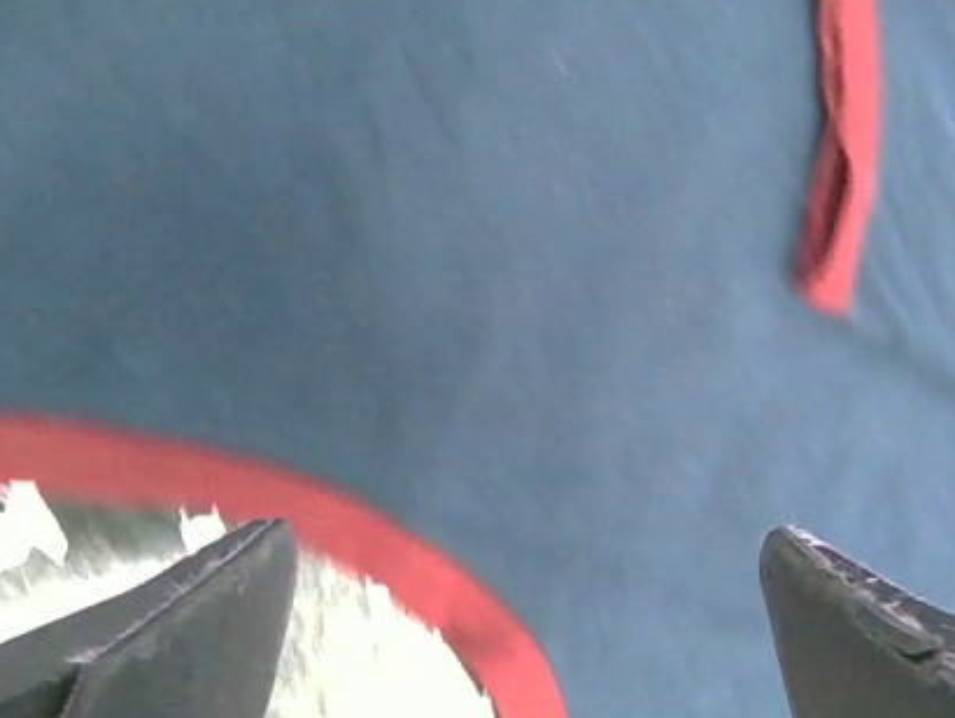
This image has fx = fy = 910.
The gap from the gripper tips to the navy fabric at column 383, row 176 is around 10 centimeters.
